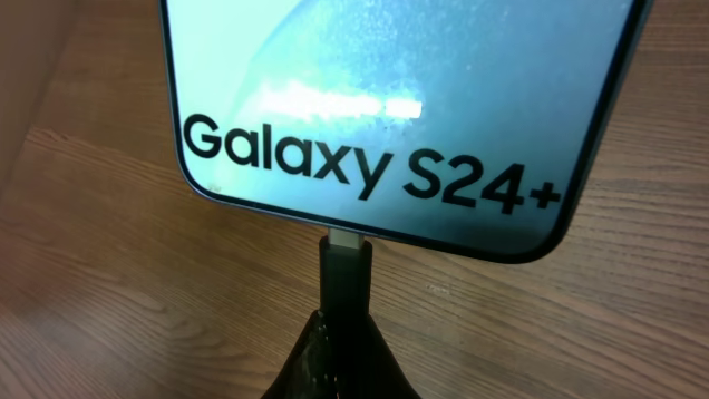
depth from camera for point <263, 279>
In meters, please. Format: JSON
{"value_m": 0.398}

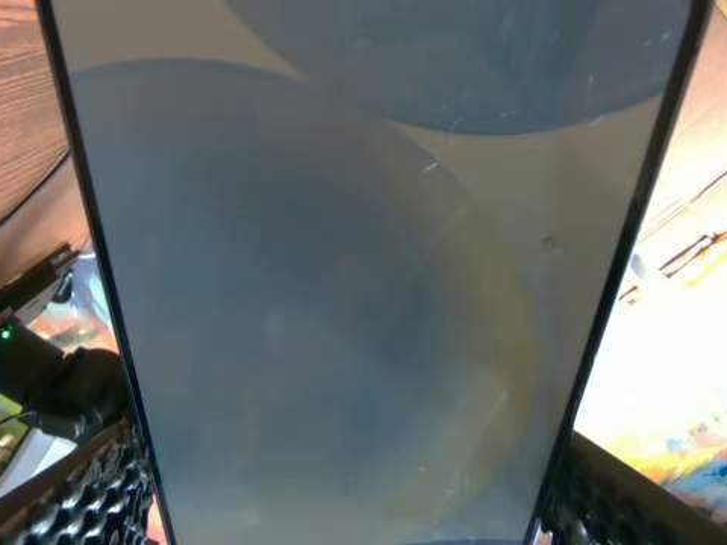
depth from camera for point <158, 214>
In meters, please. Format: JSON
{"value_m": 0.069}

